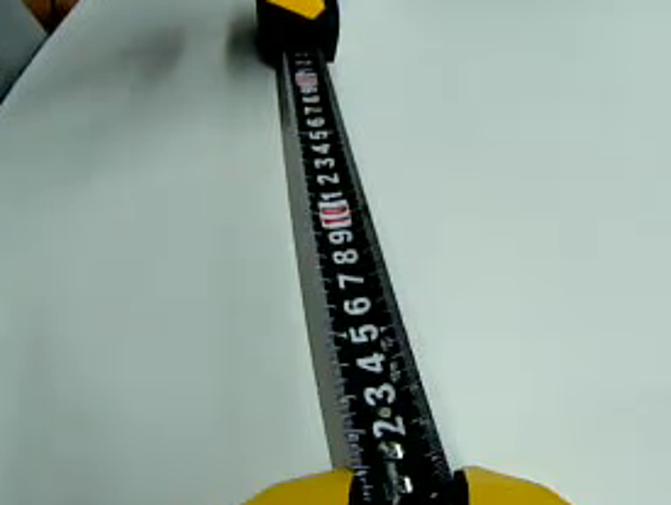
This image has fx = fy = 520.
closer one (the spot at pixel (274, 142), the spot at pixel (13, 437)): The spot at pixel (13, 437).
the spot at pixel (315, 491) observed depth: 3.7 inches.
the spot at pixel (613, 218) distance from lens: 7.1 inches.
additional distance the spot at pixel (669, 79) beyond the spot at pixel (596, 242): 3.1 inches.
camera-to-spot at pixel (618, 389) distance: 5.3 inches.
